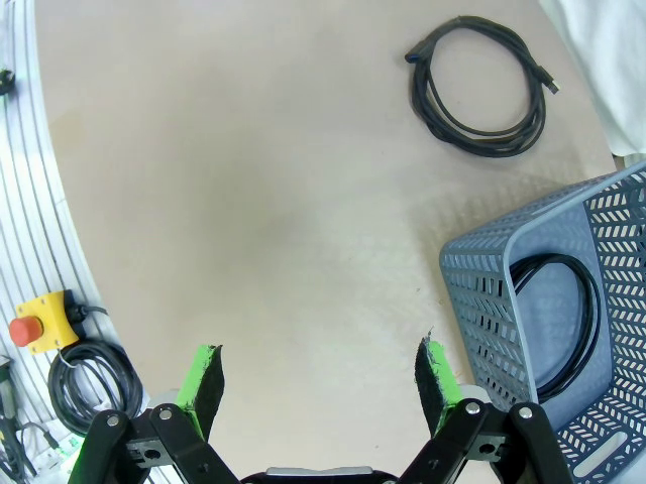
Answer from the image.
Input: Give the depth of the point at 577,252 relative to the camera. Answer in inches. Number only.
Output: 13.6
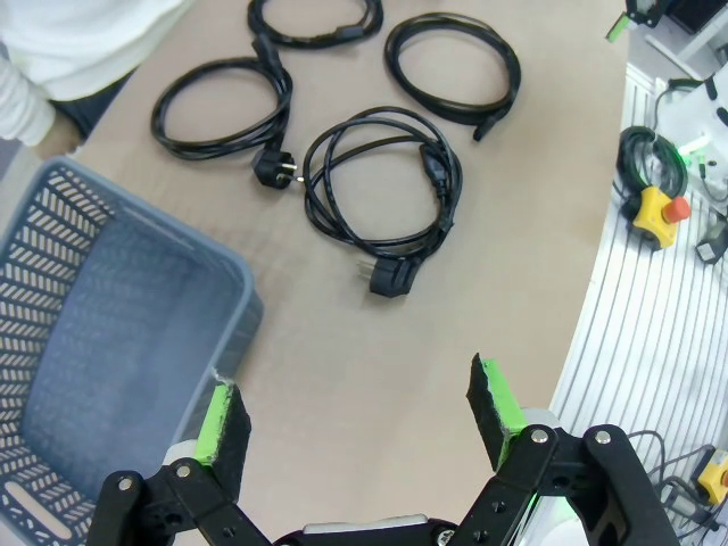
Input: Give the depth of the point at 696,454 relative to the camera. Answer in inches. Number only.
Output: 21.0
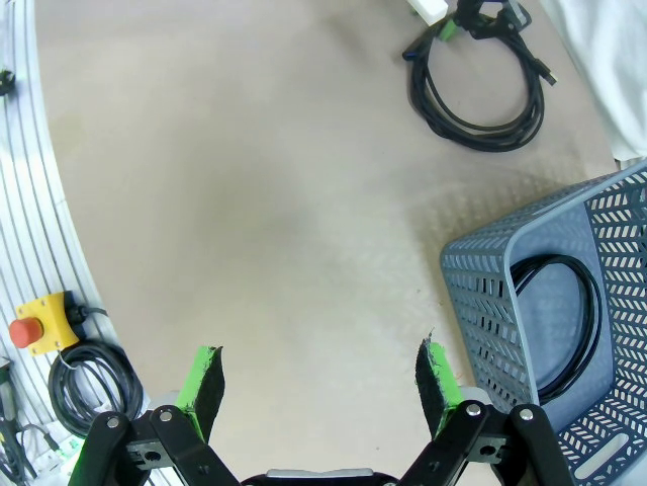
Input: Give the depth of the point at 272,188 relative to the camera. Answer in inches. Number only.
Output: 12.3
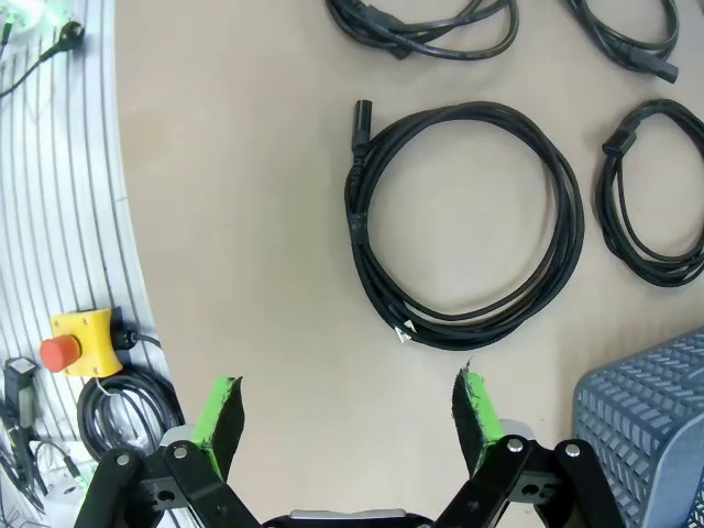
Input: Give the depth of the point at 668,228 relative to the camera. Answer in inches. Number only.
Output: 10.4
